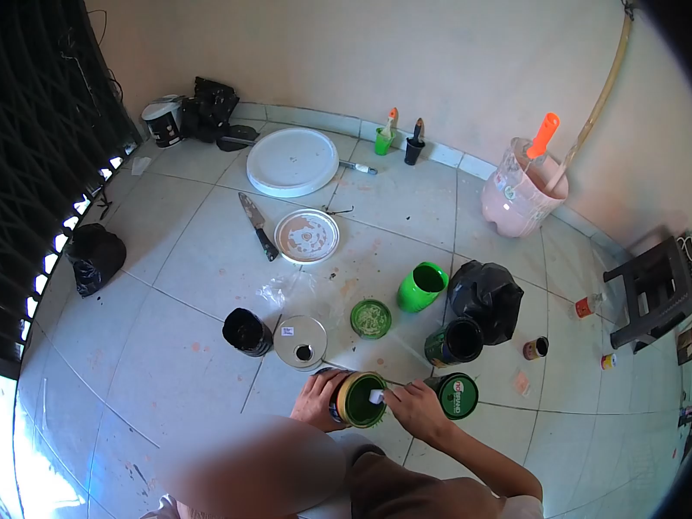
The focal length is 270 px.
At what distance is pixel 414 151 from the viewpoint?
0.857 metres

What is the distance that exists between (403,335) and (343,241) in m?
0.299

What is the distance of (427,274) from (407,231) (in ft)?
0.792

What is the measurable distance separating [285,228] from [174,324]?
0.405 m

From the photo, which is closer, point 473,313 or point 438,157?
point 473,313

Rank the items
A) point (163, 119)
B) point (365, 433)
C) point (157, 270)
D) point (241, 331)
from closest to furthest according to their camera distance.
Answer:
point (365, 433)
point (241, 331)
point (157, 270)
point (163, 119)

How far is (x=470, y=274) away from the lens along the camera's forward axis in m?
0.598

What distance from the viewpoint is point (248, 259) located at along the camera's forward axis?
2.219ft

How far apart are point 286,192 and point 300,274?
288 millimetres

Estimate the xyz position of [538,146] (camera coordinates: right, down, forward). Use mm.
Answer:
(422, -246, 428)

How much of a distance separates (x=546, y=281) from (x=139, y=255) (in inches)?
53.50

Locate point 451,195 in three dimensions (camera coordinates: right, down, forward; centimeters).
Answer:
(36.6, -22.2, 85.5)

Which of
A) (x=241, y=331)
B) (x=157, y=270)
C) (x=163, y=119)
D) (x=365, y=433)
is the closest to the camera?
(x=365, y=433)

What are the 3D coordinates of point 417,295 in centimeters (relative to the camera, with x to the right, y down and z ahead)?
(15.5, 7.7, 55.9)

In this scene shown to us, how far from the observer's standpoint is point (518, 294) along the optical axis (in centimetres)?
55.1

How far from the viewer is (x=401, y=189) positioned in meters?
0.846

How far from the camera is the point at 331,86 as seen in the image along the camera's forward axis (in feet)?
2.708

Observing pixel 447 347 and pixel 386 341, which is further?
pixel 386 341

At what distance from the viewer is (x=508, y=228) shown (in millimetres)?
753

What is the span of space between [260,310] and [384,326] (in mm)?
305

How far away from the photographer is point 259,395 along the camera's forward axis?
526 mm

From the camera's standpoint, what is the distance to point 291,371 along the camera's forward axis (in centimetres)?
56.8

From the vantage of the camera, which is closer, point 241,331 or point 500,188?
point 241,331
